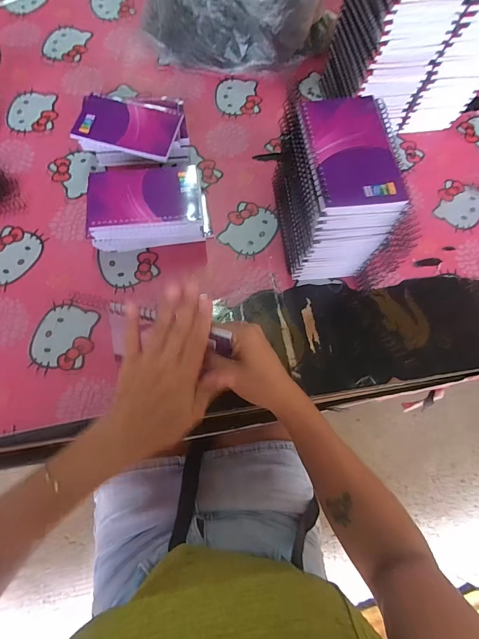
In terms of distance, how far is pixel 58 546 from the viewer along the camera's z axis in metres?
1.107

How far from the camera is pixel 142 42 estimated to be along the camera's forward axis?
604 millimetres

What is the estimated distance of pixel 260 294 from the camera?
0.461 meters

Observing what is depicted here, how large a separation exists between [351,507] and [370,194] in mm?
312

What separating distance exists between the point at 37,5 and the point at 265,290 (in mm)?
688

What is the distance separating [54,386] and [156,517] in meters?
0.232

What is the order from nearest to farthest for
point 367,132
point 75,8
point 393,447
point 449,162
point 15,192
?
point 367,132 → point 15,192 → point 449,162 → point 75,8 → point 393,447

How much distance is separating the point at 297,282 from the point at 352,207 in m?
0.155

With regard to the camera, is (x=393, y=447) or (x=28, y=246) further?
(x=393, y=447)

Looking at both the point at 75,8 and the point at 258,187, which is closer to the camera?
the point at 258,187

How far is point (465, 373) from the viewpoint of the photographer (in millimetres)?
455

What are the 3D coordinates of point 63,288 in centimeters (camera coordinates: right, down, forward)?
(-22.6, -3.9, 45.2)

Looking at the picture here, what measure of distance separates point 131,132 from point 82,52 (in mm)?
268

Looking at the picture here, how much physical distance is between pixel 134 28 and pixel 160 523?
800mm

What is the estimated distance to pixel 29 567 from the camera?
1074 millimetres

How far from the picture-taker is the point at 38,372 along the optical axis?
1.357 feet

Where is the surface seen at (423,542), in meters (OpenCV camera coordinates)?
(0.188, 0.228, 0.361)

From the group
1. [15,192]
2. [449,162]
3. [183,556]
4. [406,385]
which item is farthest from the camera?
[449,162]

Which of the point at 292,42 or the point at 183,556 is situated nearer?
the point at 183,556

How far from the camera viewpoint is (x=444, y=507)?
1.233m

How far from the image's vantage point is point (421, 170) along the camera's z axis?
542mm

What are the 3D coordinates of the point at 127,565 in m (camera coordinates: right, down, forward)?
(-0.145, 0.320, 0.459)

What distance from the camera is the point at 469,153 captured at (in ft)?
1.842
